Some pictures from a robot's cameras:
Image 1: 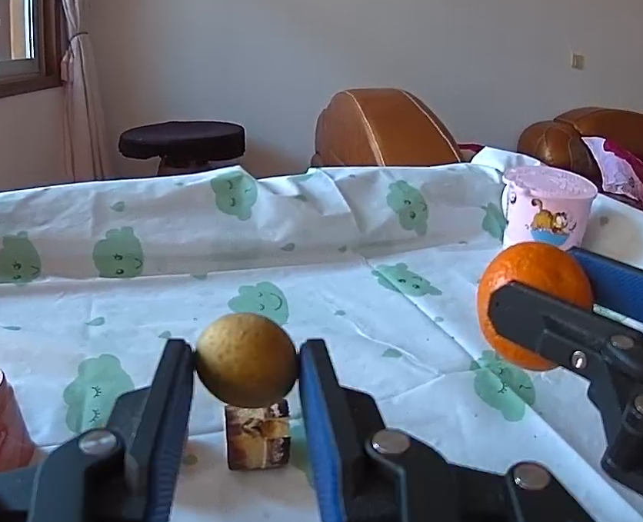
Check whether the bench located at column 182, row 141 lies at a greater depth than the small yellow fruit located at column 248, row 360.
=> yep
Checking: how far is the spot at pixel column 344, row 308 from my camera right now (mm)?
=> around 353 mm
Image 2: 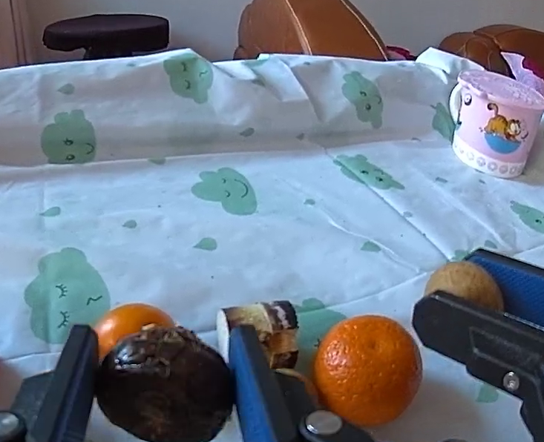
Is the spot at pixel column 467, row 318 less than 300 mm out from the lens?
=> yep
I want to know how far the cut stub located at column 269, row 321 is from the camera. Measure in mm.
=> around 178 mm
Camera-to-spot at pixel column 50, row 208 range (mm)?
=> around 272 mm
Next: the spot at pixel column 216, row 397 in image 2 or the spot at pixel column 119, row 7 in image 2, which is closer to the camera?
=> the spot at pixel column 216, row 397 in image 2
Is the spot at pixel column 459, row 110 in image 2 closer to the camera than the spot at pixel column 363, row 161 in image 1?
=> yep
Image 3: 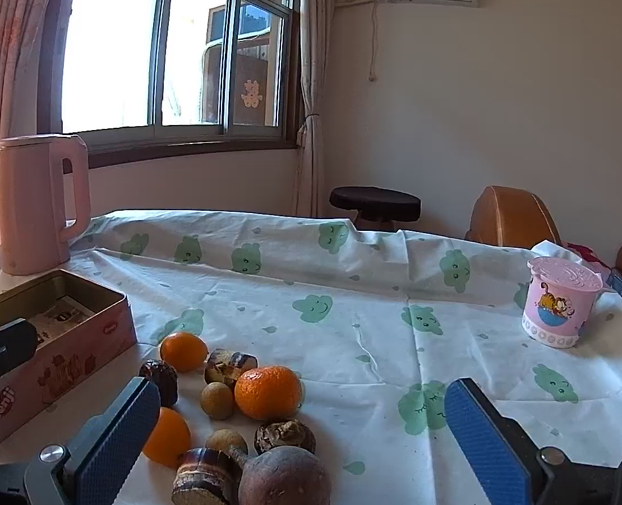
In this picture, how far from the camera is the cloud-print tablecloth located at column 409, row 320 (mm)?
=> around 369 mm
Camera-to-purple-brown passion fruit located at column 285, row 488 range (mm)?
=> around 132 mm
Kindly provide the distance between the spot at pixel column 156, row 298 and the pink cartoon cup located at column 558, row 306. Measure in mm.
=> around 464 mm
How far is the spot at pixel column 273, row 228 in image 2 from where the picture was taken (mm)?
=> around 286 mm
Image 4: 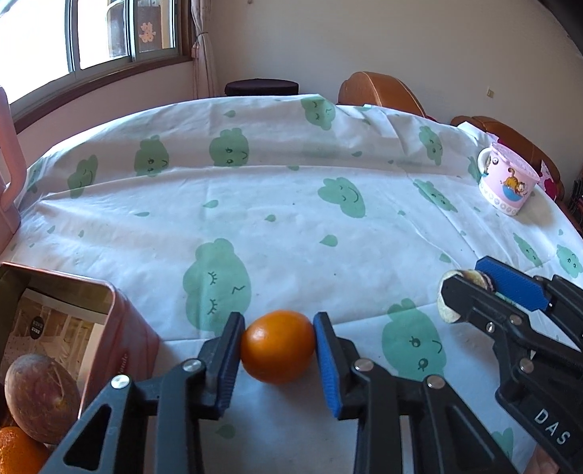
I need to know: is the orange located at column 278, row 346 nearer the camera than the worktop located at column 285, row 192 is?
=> yep
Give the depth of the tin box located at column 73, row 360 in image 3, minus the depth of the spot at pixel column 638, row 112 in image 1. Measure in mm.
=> -2125 mm
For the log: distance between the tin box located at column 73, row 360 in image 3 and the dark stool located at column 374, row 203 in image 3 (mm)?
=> around 1961 mm
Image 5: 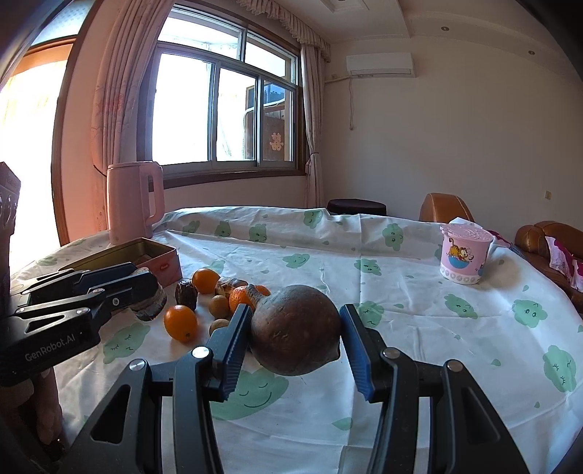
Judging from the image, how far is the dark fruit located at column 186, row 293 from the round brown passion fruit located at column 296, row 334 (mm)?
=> around 186 mm
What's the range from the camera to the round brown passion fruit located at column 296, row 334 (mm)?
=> around 93 mm
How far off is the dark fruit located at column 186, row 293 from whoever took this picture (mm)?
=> around 232 mm
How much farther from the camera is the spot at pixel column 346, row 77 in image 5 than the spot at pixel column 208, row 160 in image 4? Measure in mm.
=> 1779 mm
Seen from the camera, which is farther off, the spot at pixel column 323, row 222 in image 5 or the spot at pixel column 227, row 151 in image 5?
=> the spot at pixel column 227, row 151 in image 5
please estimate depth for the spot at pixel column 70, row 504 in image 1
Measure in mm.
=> around 58 mm
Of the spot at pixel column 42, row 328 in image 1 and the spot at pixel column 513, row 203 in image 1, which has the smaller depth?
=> the spot at pixel column 42, row 328 in image 1
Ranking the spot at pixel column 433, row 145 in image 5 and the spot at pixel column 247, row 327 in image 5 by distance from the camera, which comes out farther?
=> the spot at pixel column 433, row 145 in image 5
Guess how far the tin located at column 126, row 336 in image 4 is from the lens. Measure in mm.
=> around 82 mm
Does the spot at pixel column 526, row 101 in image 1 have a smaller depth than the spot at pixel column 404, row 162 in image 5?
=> nope
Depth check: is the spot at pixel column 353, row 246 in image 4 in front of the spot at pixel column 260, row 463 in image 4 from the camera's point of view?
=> nope
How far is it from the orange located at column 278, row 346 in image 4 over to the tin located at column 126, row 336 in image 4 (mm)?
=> around 68 mm
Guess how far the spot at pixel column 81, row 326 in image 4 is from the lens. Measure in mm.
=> around 107 mm
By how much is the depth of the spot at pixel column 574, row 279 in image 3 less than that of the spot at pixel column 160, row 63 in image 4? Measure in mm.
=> 905 mm
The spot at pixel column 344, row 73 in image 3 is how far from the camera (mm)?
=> around 2425 mm
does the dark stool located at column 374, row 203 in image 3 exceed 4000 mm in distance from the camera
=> nope
